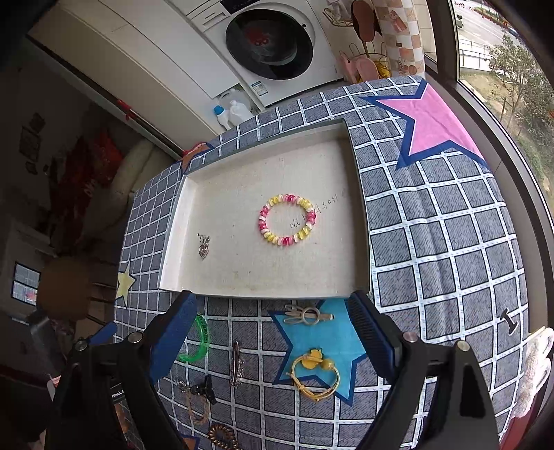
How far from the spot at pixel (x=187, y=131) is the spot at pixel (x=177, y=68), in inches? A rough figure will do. 18 in.
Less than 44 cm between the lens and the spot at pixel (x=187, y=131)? No.
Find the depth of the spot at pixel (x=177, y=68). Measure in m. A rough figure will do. 0.90 m.
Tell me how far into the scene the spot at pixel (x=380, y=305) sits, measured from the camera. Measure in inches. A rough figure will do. 7 in.
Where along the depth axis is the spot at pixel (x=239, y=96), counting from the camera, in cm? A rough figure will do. 118 cm.
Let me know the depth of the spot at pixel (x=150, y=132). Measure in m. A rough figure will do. 1.03 m.
